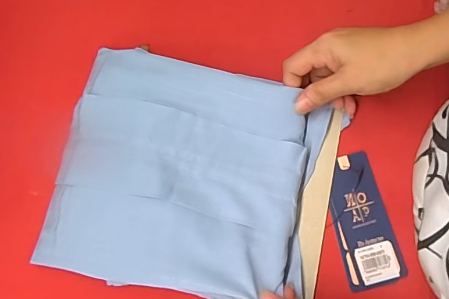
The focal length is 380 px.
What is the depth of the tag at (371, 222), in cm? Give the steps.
Edge pixels: (345, 155), (380, 287)
True size ≈ 12.8 cm
Size in pixels = √((380 - 345)² + (287 - 155)²) = 137 px
Depth = focal length · true size / size in pixels = 380 · 12.8 / 137 = 35.5 cm
